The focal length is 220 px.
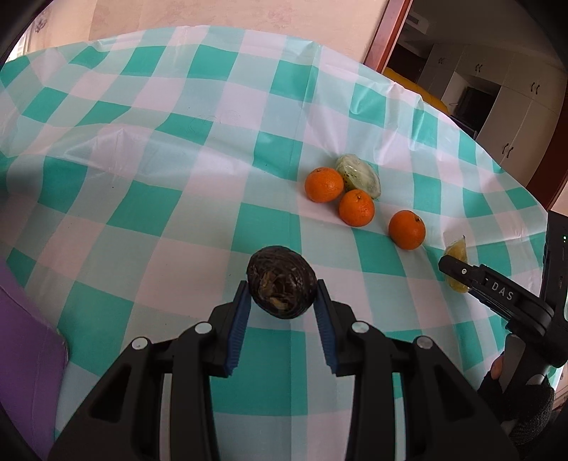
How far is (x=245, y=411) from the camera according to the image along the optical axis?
0.09m

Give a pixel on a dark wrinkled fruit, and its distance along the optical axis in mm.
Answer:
(281,282), 107 mm

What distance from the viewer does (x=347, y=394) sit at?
10.9cm

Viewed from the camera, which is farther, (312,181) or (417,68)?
(417,68)

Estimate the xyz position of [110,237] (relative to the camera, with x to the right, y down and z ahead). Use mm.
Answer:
(-139, 3, 136)

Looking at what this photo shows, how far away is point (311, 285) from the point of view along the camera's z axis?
111 millimetres

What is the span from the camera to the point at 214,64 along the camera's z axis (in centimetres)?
21.3

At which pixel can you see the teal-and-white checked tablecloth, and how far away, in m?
(142, 184), 0.179 m

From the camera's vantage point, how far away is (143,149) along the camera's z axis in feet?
0.57

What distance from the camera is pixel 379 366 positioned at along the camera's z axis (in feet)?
0.17

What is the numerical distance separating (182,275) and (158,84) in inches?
9.90

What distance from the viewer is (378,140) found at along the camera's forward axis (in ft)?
0.89

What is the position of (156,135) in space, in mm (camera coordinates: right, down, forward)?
(-128, -99, 177)

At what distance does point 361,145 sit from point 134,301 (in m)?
0.31

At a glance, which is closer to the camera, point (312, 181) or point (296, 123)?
point (312, 181)

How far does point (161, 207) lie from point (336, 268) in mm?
161

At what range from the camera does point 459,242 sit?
179 millimetres

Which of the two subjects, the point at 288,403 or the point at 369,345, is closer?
the point at 369,345

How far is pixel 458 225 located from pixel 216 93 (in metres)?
0.40
